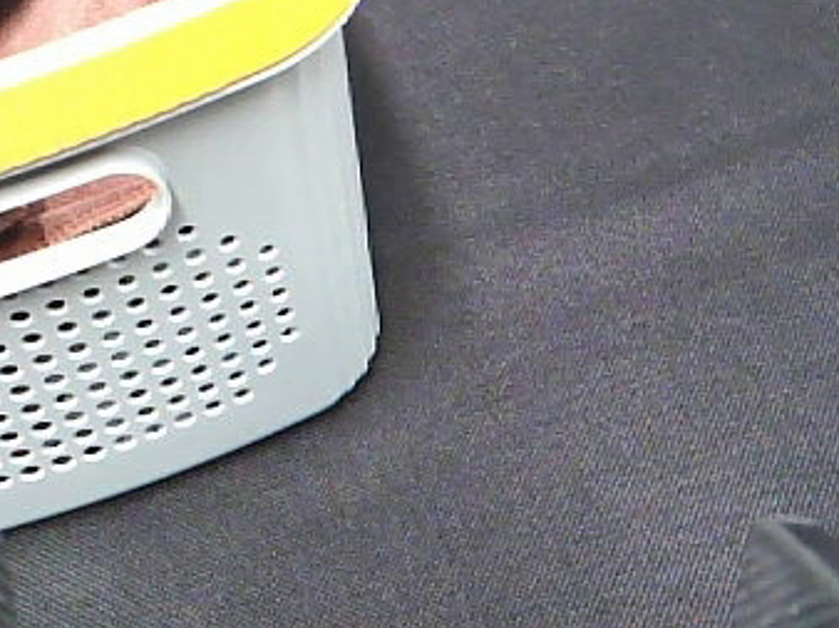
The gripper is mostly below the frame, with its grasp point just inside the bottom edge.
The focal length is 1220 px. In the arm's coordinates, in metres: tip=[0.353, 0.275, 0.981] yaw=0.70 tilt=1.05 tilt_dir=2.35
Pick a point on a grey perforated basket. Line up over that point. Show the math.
Grey perforated basket: pixel (53, 368)
Spot straight below the gripper: below the picture
Gap right in the picture ≈ -0.115 m
Gap up in the picture ≈ 0.162 m
Picture right, in the arm's axes = (cos(yaw), sin(yaw)) = (cos(0.70), sin(0.70)) = (0.765, 0.644)
Picture up, in the arm's axes = (-sin(yaw), cos(yaw)) = (-0.644, 0.765)
Move = gap right × picture right + gap up × picture up = -0.115 × (0.765, 0.644) + 0.162 × (-0.644, 0.765) = (-0.192, 0.050) m
Goal = tip + move = (0.353, 0.275) + (-0.192, 0.050) = (0.161, 0.325) m
Distance to move = √((-0.192)² + 0.050²) = 0.198 m
Already lined up (within 0.02 m)? 0.198 ≥ 0.02, so no
